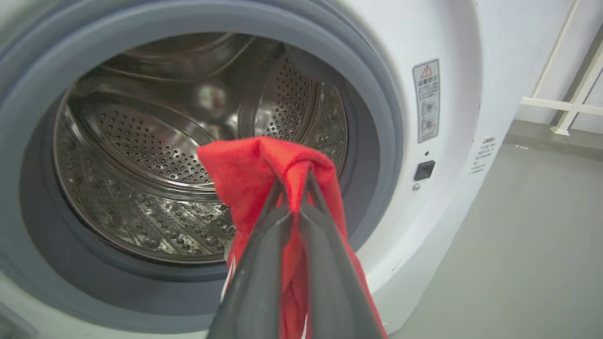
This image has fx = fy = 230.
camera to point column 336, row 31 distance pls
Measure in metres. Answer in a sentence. Looking through the camera, point column 336, row 31 is about 0.151 m away.
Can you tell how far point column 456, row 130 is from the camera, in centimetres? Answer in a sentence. The camera is separated from point column 456, row 130 by 24.1 cm.
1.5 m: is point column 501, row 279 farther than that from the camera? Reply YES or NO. NO
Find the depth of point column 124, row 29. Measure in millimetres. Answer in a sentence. Seen from the camera, point column 124, row 29 lies at a depth of 114 mm.
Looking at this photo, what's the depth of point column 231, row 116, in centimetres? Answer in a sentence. From where the picture was taken, point column 231, row 116 is about 54.3 cm away.
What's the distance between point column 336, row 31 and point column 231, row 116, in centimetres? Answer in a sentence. The direct distance between point column 336, row 31 and point column 231, row 116 works out to 43.3 cm.
